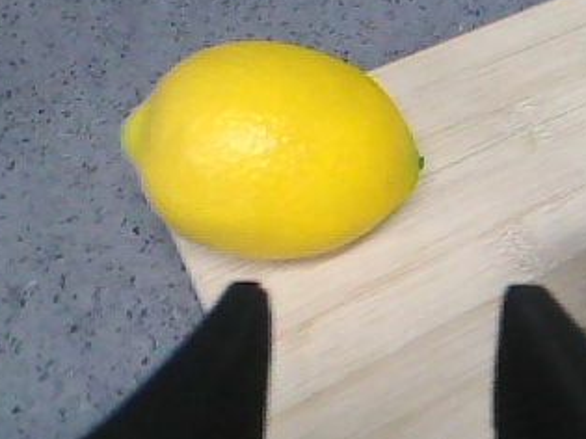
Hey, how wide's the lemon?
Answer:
Approximately 3.0 inches
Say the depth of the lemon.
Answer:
Approximately 10.1 inches
